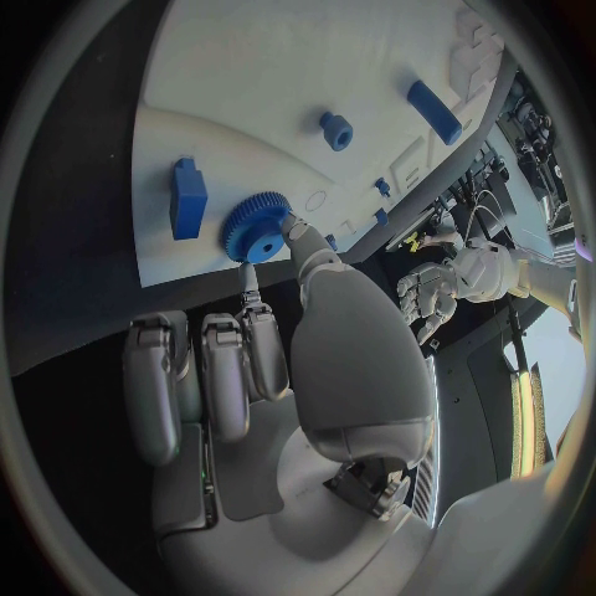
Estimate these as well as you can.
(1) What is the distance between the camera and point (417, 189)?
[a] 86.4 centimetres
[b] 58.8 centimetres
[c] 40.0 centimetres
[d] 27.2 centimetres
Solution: d
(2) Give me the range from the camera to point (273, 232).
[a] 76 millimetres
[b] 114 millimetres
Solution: b
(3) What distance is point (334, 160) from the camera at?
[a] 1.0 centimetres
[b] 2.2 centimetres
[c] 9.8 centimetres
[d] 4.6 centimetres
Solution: c
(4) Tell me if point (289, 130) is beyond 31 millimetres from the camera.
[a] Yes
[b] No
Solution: a
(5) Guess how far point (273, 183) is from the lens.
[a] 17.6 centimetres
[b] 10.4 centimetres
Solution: b
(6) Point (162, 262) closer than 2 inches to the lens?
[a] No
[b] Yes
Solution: a
